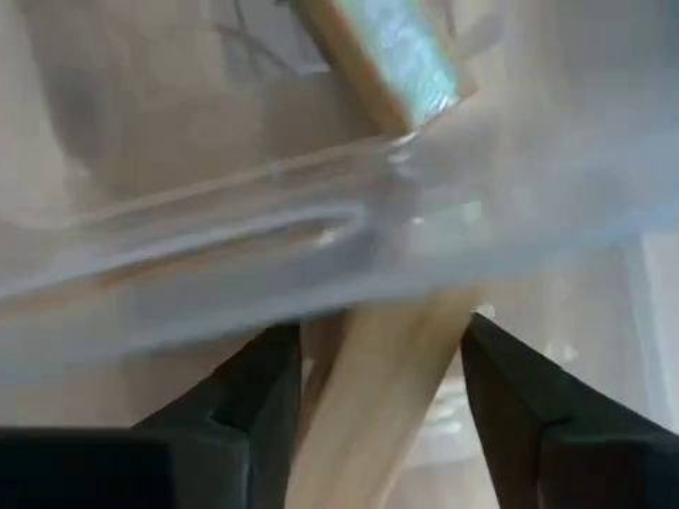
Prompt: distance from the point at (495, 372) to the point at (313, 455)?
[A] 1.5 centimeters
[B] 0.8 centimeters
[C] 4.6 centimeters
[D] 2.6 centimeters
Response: [C]

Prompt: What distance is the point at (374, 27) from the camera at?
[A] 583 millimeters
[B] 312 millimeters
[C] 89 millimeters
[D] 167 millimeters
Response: [C]

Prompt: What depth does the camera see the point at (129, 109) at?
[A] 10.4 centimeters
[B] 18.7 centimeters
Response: [A]

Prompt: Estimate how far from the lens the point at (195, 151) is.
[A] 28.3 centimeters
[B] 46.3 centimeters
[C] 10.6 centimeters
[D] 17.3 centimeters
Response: [C]

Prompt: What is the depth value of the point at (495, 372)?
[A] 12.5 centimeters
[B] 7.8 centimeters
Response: [B]

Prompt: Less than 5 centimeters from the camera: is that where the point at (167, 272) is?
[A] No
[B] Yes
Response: [A]

